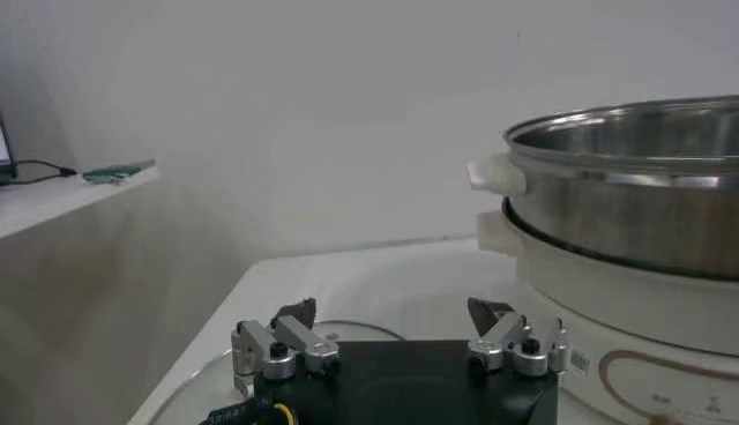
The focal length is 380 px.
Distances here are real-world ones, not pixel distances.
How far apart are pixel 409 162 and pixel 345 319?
0.29 metres

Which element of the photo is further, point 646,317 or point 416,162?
point 416,162

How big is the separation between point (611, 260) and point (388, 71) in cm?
45.2

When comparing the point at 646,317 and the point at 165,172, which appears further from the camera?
the point at 165,172

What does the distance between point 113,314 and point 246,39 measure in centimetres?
63.6

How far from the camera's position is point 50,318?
81.3 cm

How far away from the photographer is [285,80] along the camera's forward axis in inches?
24.10

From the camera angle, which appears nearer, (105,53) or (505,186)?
(505,186)

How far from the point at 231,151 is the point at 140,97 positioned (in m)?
0.17

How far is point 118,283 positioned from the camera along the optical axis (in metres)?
0.77

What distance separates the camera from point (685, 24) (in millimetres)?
547

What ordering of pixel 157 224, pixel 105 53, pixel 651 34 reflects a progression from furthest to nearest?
pixel 157 224, pixel 105 53, pixel 651 34

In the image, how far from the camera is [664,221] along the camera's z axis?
22.2 centimetres

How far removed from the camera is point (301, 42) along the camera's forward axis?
1.938ft

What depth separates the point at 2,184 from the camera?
583mm

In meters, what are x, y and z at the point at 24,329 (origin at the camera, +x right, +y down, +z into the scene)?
(-0.767, 0.250, 0.828)

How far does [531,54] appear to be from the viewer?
57.4 cm

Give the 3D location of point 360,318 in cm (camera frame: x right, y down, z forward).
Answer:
(-1.6, 13.3, 49.6)

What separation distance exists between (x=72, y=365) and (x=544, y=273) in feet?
3.40

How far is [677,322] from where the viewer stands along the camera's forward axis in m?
0.23

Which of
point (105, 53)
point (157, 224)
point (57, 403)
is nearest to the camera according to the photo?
point (105, 53)

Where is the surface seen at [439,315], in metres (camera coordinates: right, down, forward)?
(0.083, 0.125, 0.475)

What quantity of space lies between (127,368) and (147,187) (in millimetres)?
450
